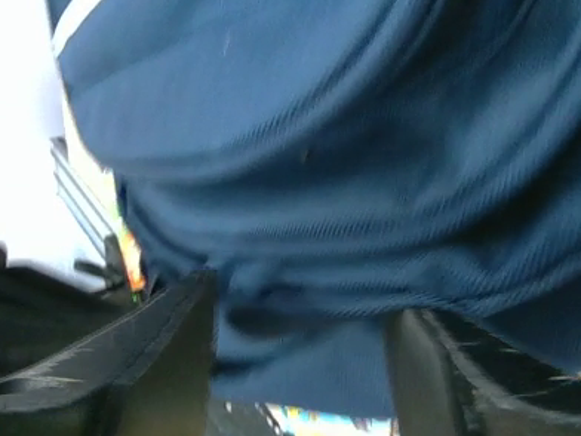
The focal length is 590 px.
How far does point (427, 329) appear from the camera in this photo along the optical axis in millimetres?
98

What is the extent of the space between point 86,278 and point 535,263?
25.16 inches

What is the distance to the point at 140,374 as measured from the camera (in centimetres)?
8.1

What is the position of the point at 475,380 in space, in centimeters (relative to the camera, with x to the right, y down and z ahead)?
(2.4, 2.1, 7.5)

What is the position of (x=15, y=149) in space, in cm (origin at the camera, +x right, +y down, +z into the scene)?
(-31.5, -7.9, 66.9)

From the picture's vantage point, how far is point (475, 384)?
73mm

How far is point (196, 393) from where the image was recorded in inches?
4.73

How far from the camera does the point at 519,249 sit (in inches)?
4.41

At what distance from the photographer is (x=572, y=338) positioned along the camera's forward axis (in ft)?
0.405

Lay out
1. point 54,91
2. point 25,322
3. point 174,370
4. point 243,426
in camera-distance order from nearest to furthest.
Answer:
point 174,370 < point 25,322 < point 243,426 < point 54,91

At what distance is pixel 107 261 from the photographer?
1.975 feet

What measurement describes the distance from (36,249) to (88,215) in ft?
0.484

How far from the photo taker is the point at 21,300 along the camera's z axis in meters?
0.211

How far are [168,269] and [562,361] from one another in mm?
139

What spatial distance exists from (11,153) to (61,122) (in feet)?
0.216

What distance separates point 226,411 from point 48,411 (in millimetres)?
402

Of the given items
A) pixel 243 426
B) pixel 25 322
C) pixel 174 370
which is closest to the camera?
pixel 174 370

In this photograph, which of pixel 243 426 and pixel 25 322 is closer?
pixel 25 322

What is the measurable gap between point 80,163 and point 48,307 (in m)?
0.446

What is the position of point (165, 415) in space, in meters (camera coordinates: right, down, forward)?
(-0.020, 0.032, 0.094)

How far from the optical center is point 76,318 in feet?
0.682
